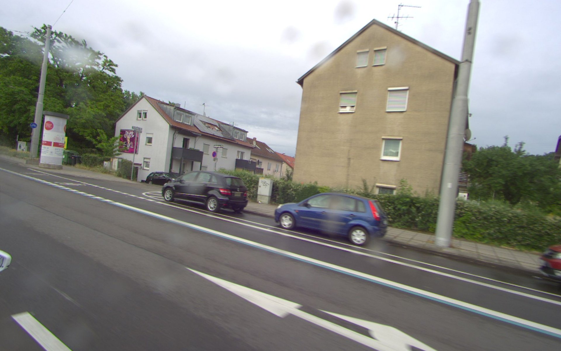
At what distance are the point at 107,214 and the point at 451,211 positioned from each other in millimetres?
10855

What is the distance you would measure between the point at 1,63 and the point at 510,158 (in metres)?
46.0

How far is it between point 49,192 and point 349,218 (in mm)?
11459

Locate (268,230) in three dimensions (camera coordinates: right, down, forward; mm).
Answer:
(-436, 1483, 9342)

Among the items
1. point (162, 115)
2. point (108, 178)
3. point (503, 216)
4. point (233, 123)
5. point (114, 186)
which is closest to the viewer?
point (503, 216)

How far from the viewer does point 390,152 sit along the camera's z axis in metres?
16.9

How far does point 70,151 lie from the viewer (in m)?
32.9

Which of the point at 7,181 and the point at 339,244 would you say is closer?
the point at 339,244

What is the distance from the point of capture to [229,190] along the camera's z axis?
11.8m

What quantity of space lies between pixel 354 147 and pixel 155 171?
2333 cm

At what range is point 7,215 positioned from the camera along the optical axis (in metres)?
6.66

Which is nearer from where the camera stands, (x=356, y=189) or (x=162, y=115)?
(x=356, y=189)

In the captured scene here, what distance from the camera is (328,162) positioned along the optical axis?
18618mm

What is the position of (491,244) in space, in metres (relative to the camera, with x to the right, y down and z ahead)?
(8.28, 2.32, 11.41)

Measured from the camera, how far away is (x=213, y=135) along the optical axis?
121 ft

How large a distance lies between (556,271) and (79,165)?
32.4m

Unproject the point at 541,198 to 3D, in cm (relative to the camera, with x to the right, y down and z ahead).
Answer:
(1097, 60, 1215)

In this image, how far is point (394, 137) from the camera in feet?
53.9

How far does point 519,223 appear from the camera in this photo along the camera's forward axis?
1097 cm

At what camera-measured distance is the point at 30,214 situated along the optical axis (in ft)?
23.3

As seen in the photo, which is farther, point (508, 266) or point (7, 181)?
point (7, 181)

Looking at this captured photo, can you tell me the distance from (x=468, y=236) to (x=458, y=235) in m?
0.35

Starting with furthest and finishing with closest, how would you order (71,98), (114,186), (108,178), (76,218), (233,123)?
1. (233,123)
2. (71,98)
3. (108,178)
4. (114,186)
5. (76,218)
